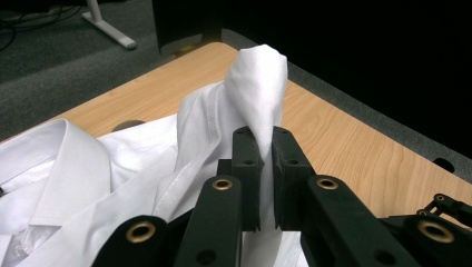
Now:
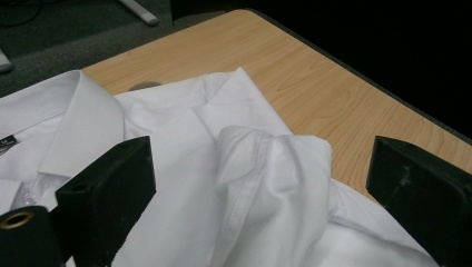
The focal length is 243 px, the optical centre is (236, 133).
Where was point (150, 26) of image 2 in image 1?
[129, 50]
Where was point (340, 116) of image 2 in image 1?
[311, 140]
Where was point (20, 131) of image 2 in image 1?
[8, 180]
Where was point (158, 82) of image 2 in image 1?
[141, 120]
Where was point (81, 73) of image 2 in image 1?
[67, 122]
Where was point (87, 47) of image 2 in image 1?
[64, 74]
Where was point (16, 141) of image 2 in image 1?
[3, 192]
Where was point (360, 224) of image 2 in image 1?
hidden
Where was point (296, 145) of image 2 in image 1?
hidden
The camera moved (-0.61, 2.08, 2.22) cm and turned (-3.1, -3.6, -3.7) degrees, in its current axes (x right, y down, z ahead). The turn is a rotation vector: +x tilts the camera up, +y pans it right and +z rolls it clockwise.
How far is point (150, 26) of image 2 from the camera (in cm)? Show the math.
In image 1: (129, 50)
Lens distortion: small
Without the rotation = (129, 50) rotated by (3.1, 3.6, 3.7) degrees = (151, 31)
Shift in y = 31 - 26 = 5 px, too small to triangulate
Depth by eye ≈ 140.8 cm
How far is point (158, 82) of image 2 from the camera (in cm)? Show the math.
In image 1: (141, 120)
Lens distortion: small
Without the rotation = (141, 120) rotated by (3.1, 3.6, 3.7) degrees = (159, 102)
Shift in y = 102 - 82 = 20 px
Pixels from centre = 102 - 133 = -31 px
Depth = (focal length × move down - pixels from centre × move ahead) / shift = (243 × 2.08 - (-31) × 2.22) / 20 = (505.44 - (-68.82)) / 20 = 574.26 / 20 = 28.7 cm
